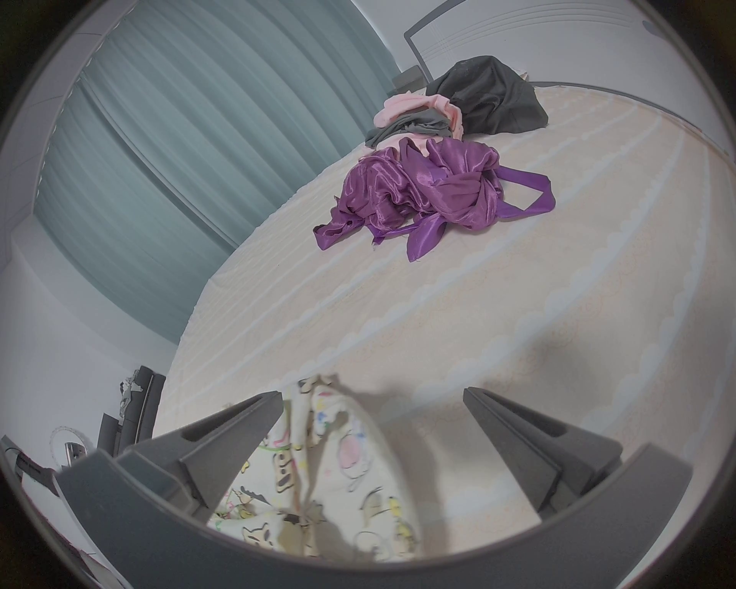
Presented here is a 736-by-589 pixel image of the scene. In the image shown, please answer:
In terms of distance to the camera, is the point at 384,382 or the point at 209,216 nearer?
the point at 384,382

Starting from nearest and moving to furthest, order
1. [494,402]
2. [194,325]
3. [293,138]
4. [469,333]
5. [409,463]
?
[494,402], [409,463], [469,333], [194,325], [293,138]

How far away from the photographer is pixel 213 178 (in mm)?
1009

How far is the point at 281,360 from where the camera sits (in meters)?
0.23

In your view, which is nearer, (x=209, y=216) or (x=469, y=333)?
(x=469, y=333)

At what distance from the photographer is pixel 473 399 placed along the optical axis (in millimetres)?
77

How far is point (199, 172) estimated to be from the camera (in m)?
0.94

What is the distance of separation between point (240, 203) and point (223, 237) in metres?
0.30

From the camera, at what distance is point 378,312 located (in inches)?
7.64

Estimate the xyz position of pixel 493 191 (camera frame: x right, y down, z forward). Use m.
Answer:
(0.125, -0.103, 0.164)

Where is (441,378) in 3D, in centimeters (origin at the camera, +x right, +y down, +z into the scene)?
(5.2, 5.8, 12.9)

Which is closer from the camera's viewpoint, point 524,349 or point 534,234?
point 524,349

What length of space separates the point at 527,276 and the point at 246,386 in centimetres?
35.3

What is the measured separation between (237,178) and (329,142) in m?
0.66

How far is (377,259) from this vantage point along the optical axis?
24.2 centimetres

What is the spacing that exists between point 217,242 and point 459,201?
169.4 centimetres

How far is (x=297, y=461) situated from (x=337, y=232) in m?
0.31

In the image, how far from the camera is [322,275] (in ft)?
0.97

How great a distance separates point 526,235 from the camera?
14.7 cm

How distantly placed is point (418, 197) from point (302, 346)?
0.22 meters

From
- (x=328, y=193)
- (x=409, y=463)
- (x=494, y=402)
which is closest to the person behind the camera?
(x=494, y=402)

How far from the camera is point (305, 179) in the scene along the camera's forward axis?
3.979ft

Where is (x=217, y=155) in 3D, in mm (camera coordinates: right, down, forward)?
(-975, -909, 925)
